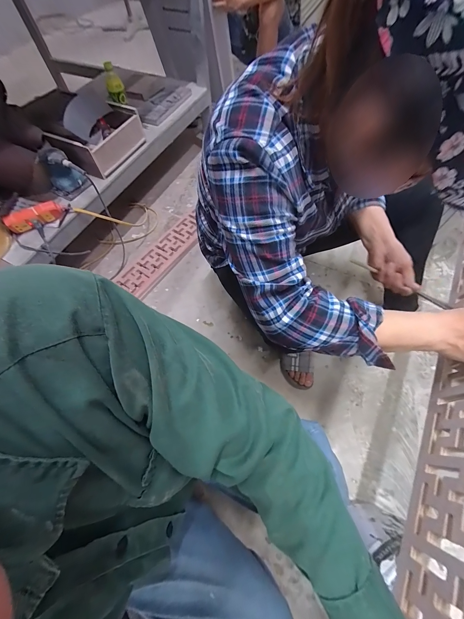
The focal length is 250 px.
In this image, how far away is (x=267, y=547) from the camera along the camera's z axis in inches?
25.17

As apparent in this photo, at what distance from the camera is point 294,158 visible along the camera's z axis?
321mm

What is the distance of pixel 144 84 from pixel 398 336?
1.527 meters

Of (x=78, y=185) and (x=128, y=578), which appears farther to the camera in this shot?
(x=78, y=185)

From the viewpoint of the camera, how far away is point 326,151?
33.6 centimetres

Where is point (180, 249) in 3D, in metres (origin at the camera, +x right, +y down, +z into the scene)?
(-0.226, -0.266, 1.088)

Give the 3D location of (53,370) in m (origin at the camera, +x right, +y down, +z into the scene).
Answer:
(-0.115, 0.039, 0.158)

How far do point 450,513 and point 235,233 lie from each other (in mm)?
457

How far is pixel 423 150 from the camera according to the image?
28.0cm

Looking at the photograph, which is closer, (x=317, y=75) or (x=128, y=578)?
(x=128, y=578)

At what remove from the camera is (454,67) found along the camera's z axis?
7.63 inches

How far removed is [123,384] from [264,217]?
0.851ft

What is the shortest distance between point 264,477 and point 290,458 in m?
0.032

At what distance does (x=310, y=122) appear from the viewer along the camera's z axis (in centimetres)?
32.2

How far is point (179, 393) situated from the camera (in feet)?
0.694

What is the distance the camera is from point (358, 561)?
0.227 m

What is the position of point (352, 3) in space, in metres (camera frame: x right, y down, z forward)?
(0.107, -0.272, 0.219)

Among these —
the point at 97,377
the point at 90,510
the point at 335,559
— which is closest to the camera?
the point at 97,377

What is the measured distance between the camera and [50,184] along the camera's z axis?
90.4cm

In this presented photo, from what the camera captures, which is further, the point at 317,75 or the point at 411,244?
the point at 411,244

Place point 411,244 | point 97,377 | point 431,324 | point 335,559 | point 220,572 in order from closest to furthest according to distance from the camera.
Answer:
point 97,377 < point 335,559 < point 431,324 < point 220,572 < point 411,244

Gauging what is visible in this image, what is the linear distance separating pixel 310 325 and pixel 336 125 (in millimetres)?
259

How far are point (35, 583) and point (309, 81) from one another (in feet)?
1.645
